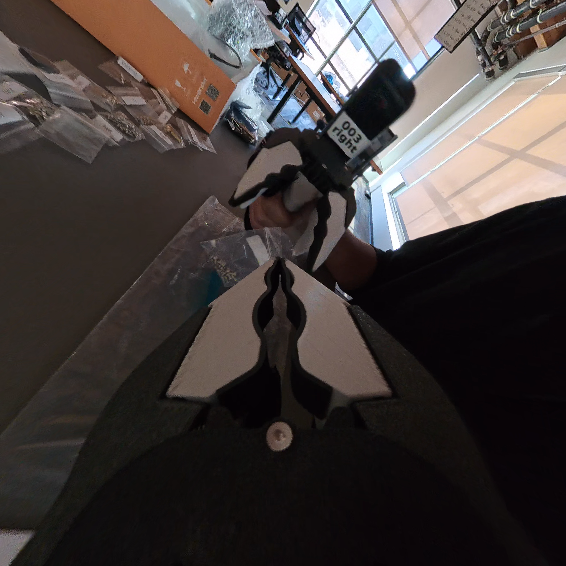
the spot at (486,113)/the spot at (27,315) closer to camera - the spot at (27,315)
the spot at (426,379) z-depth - 68 mm
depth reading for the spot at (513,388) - 208 mm
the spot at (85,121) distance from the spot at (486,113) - 5371 mm
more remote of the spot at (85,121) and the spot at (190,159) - the spot at (190,159)
